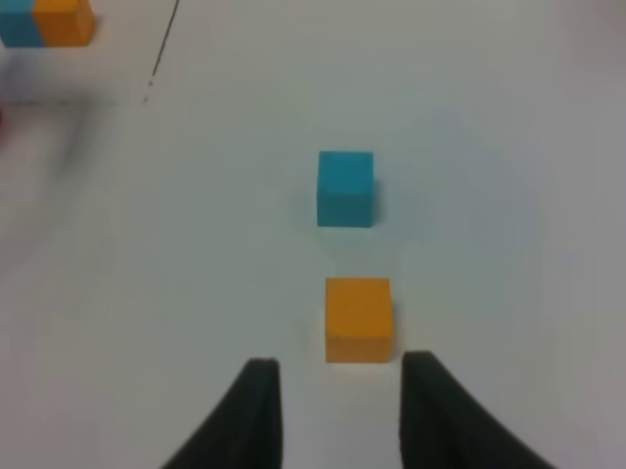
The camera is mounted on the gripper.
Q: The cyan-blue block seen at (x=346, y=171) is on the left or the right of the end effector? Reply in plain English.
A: That's right.
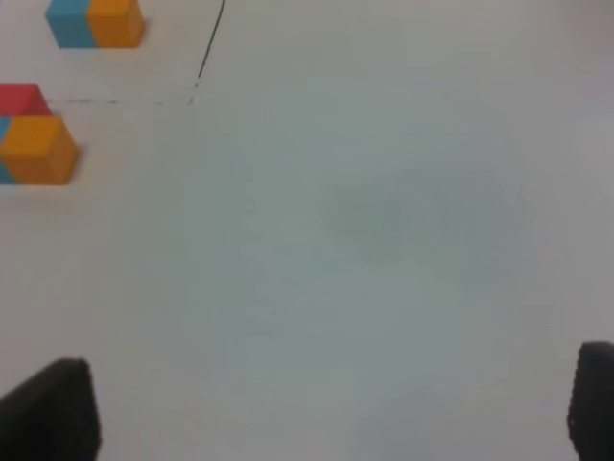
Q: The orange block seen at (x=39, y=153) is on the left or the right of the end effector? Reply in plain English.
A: That's left.
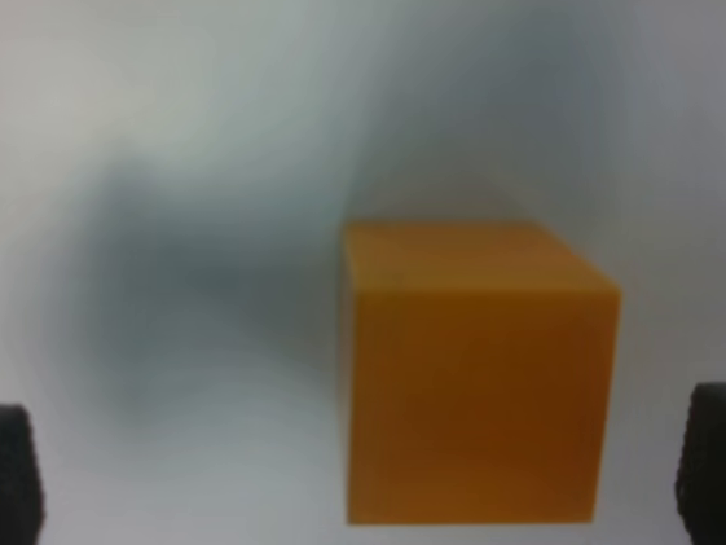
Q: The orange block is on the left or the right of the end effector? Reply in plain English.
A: That's right.
